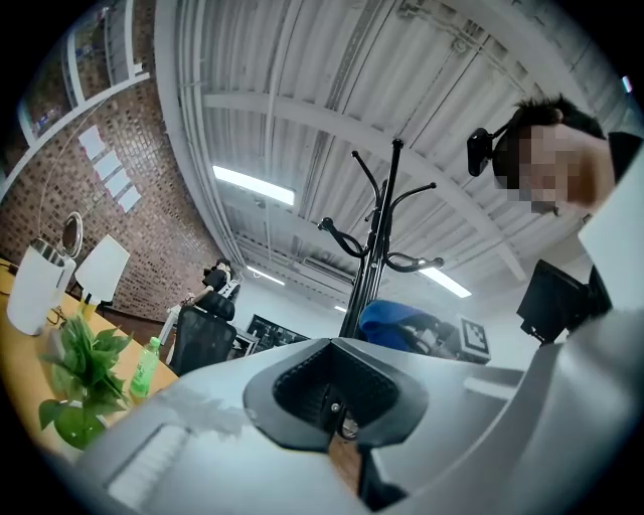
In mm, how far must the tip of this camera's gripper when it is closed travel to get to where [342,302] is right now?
5159

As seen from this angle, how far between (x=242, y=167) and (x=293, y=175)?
961 mm

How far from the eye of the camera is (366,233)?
2.487m

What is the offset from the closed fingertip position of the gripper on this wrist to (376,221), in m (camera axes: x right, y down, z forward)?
(0.113, -0.158, 0.256)

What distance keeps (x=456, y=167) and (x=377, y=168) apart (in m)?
0.883

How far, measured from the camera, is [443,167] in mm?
1244

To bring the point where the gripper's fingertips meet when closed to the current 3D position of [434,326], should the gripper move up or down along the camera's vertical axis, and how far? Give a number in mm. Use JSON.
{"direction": "down", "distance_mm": 40}

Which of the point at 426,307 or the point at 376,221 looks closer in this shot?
the point at 376,221

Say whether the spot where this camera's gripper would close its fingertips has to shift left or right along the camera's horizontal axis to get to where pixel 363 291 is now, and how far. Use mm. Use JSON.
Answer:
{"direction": "right", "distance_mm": 56}

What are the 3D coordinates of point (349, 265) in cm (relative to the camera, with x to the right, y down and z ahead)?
(47.0, 4.1, 336.7)

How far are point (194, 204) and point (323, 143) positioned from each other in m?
2.615

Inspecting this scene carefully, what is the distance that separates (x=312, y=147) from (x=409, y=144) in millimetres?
1093

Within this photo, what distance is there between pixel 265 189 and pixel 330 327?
14.969 feet

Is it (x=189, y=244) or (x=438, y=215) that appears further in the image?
(x=189, y=244)

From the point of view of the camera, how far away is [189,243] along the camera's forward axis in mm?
2510

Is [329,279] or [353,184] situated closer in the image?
[353,184]

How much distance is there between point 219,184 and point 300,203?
5.435 feet

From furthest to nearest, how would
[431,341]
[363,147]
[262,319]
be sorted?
[262,319], [363,147], [431,341]

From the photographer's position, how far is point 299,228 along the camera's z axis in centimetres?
257.6

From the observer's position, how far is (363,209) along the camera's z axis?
2104 mm

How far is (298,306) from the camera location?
4.944 metres

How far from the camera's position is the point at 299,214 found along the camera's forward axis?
261.9cm

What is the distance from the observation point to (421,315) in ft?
0.674

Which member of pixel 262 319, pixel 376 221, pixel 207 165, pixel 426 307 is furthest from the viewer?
pixel 262 319

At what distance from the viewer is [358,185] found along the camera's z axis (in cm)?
181.4

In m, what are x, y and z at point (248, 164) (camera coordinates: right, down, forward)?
(-1.264, -1.554, 1.969)

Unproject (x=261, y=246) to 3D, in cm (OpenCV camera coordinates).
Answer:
(-176.7, -42.7, 376.2)
